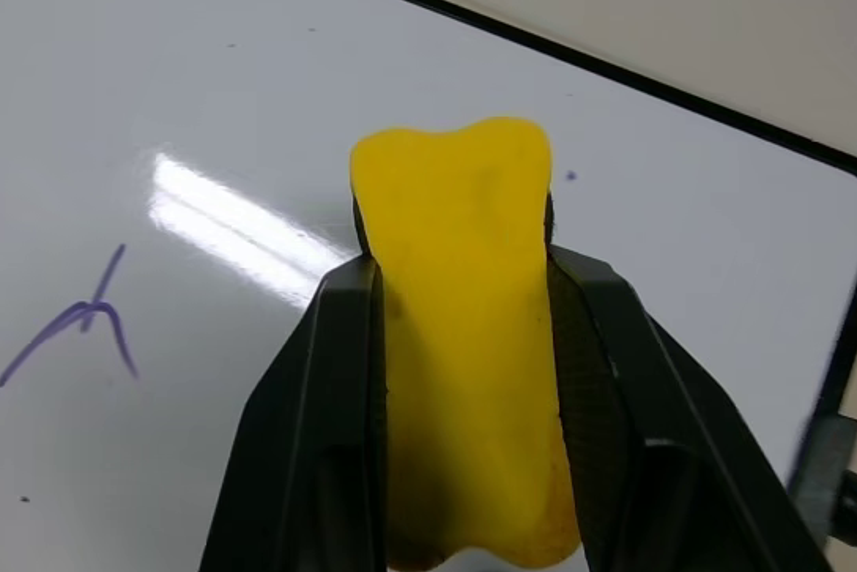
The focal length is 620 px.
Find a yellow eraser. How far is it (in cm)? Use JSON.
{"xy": [451, 202], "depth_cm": 10.1}
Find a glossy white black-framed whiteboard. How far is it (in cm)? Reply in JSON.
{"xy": [252, 55], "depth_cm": 18.0}
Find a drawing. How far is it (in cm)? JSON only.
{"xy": [81, 312], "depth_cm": 15.7}
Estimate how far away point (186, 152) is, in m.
0.170
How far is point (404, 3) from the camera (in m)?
0.186
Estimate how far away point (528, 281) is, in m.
0.095
